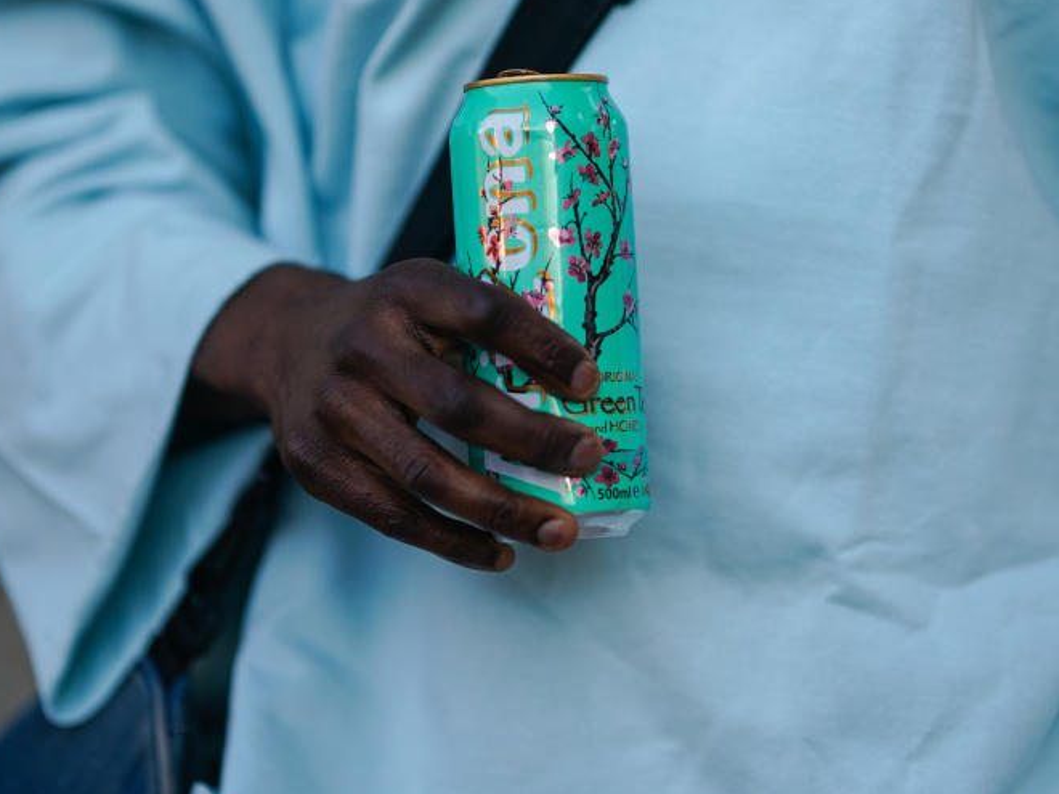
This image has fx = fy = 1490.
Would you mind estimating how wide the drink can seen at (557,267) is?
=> 6.0 cm, roughly.
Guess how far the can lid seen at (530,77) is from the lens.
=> Around 53.1 cm.
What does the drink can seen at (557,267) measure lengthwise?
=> close to 16.9 cm
